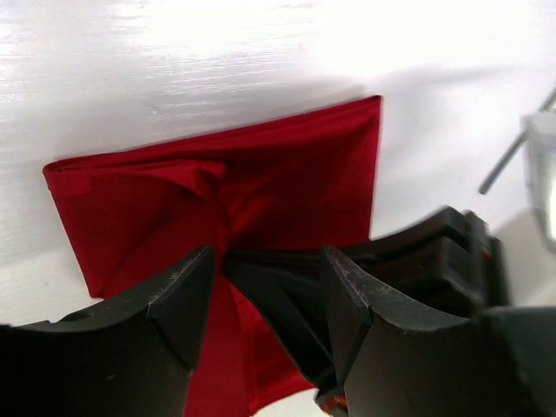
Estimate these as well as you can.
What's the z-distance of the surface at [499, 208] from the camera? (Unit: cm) The depth is 36.5 centimeters.
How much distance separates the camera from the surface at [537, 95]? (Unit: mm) Approximately 301 millimeters.
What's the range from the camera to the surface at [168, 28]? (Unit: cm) I'd estimate 13.4 centimeters.
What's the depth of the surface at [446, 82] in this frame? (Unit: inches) Roughly 9.1 inches.
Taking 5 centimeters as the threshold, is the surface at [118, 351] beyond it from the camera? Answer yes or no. yes
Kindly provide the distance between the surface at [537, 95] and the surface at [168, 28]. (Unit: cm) 32.2 centimeters
